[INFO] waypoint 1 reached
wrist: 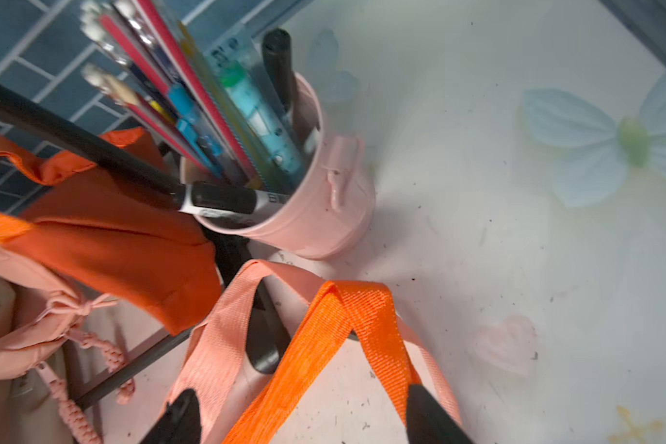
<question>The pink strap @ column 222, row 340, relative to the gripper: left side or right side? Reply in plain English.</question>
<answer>Aligning the TCP with the pink strap @ column 222, row 340 requires a shift to the left.</answer>
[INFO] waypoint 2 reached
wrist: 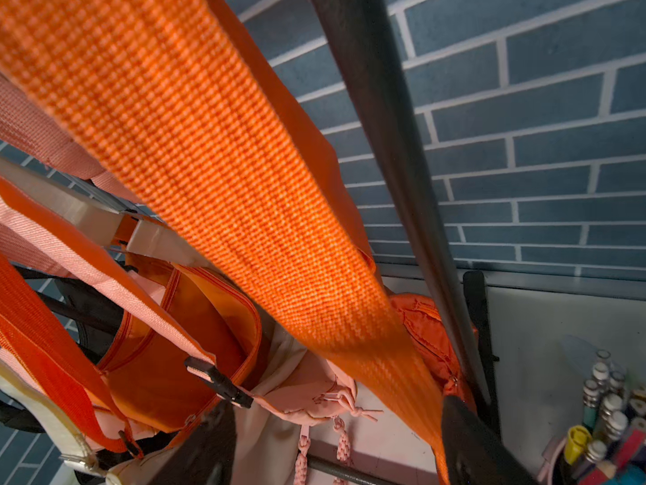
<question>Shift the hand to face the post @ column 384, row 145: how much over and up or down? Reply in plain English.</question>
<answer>The end effector points straight at the post @ column 384, row 145 after shifting 0.6 in to the right and 2.8 in up.</answer>
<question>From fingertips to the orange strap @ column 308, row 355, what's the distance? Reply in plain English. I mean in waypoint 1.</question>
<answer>The gap from the gripper tips to the orange strap @ column 308, row 355 is around 4.2 in.</answer>
